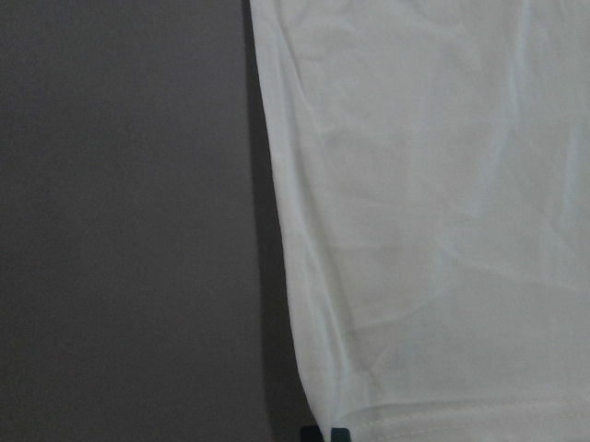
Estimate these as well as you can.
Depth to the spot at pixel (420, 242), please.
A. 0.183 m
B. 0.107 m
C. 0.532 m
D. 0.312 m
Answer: A
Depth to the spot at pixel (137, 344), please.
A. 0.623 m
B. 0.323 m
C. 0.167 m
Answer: C
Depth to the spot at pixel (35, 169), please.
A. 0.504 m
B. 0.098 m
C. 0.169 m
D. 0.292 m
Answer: C
